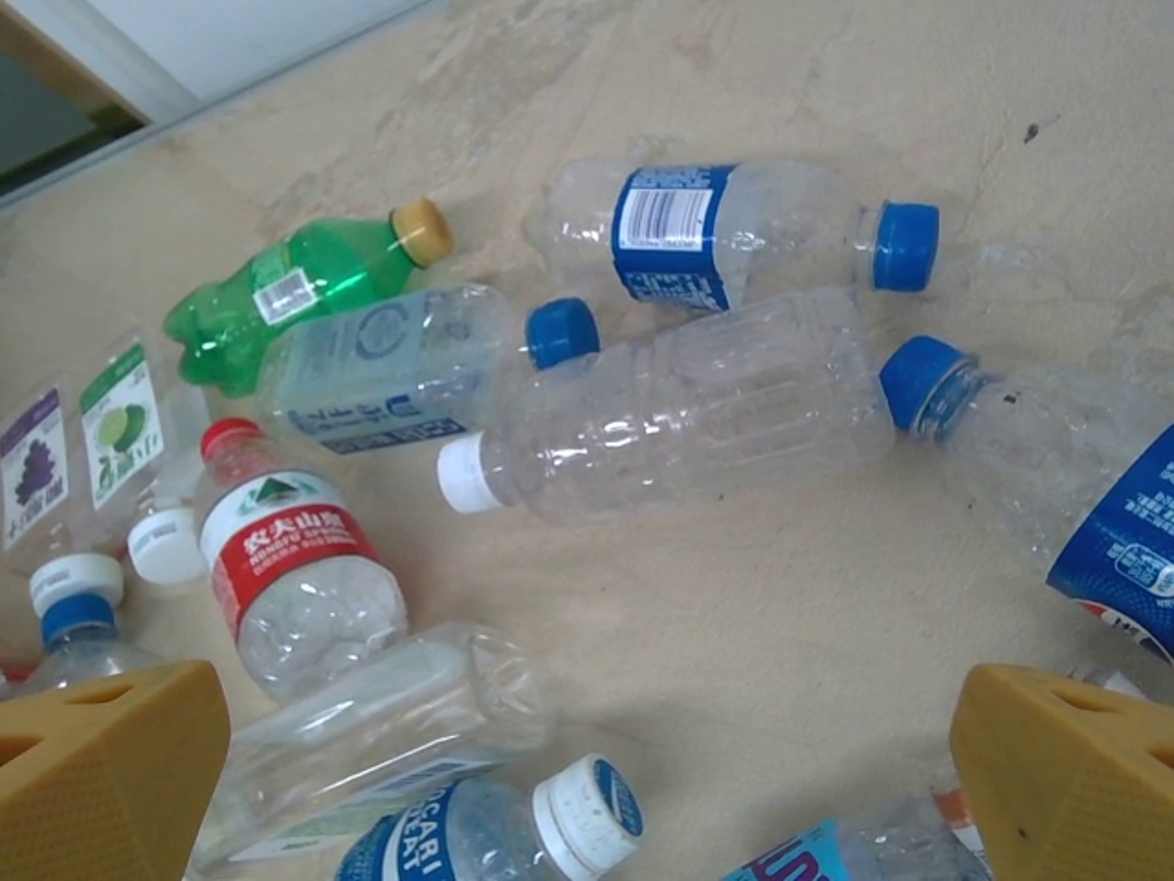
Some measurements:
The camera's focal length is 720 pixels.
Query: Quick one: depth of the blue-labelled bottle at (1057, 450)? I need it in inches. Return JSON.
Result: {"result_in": 7.3}
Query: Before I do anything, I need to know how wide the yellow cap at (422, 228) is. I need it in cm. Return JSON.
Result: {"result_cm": 2.4}
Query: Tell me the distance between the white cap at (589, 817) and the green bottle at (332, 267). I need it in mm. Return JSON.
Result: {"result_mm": 270}
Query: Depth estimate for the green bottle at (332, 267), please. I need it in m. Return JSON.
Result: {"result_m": 0.351}
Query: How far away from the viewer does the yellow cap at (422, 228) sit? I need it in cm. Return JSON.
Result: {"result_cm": 35.0}
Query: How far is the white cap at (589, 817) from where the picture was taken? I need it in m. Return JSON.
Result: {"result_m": 0.207}
